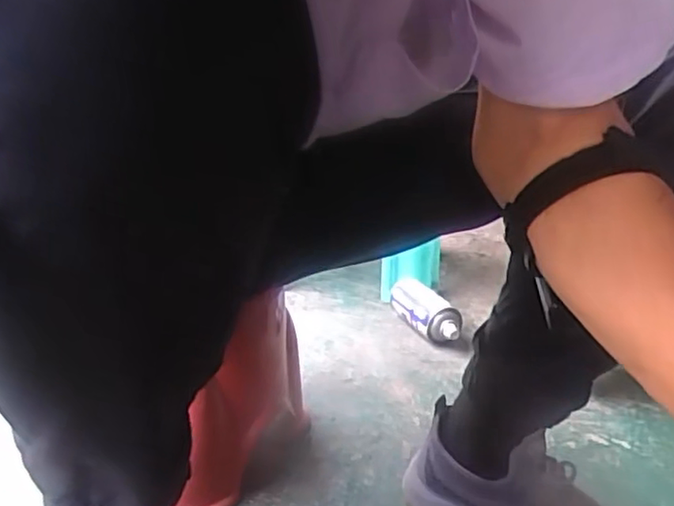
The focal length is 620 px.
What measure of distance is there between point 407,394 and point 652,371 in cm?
56.7

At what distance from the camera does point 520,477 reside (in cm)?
51.6

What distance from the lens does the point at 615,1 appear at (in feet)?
0.899

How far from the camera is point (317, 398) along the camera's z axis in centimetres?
79.1

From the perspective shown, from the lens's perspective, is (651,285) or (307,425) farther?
(307,425)

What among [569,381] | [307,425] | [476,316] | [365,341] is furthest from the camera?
[476,316]

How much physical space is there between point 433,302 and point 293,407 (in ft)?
1.197

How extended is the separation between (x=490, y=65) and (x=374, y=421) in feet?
1.756

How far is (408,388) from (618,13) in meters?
0.633

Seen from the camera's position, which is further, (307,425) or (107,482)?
(307,425)

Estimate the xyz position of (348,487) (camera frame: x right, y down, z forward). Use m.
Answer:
(0.012, 0.238, 0.633)

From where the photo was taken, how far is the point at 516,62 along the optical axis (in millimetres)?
308

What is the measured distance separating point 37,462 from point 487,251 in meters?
1.271

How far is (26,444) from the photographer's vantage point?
28.1 centimetres

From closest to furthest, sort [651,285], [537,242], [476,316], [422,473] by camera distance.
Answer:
[651,285], [537,242], [422,473], [476,316]

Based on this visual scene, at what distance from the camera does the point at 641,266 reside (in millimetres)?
276

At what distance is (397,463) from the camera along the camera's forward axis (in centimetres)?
67.8

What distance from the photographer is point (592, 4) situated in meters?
0.274

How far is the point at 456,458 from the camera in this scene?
1.789 ft

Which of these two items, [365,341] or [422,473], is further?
[365,341]

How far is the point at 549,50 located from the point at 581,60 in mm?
15

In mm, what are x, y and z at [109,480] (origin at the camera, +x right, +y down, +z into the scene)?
(-107, 107, 292)

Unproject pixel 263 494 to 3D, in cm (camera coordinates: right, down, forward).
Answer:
(-7.2, 23.8, 61.5)
